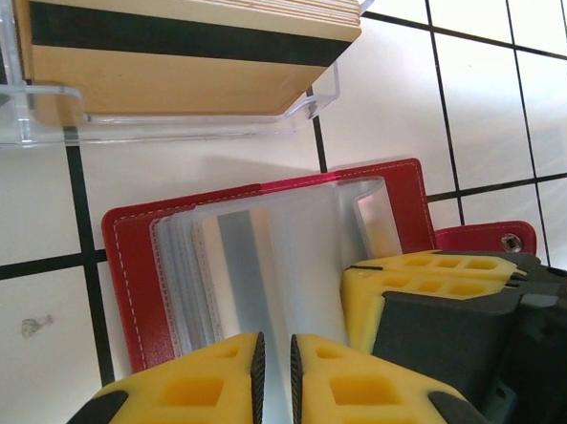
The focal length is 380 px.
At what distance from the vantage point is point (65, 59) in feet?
0.284

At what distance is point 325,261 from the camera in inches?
5.91

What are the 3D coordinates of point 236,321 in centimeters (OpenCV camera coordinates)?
(-1.6, 3.7, 12.7)

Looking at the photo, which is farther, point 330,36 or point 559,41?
point 559,41

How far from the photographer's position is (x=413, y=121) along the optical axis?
20.9 centimetres

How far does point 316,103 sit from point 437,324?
105 mm

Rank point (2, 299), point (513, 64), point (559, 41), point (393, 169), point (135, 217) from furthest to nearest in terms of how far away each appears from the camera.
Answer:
1. point (559, 41)
2. point (513, 64)
3. point (393, 169)
4. point (135, 217)
5. point (2, 299)

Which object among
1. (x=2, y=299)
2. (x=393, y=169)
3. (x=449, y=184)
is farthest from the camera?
(x=449, y=184)

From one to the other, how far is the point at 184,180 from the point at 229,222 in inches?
0.94

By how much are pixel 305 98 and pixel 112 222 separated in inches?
3.80

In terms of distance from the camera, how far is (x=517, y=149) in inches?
10.65

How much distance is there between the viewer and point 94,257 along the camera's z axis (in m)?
0.116

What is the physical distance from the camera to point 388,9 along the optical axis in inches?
8.11

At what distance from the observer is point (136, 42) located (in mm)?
89

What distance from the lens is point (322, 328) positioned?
5.65 inches

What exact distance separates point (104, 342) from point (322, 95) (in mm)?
133

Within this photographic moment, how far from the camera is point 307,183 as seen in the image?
0.537 ft

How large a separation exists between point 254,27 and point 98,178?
0.067m

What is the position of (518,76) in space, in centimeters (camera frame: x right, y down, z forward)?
(17.3, -10.0, 28.1)

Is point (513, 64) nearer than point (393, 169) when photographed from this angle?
No

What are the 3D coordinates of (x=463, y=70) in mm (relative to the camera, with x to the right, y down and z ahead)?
(114, -90, 241)

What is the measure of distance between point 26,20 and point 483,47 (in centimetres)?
27.1

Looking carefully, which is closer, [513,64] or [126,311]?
[126,311]
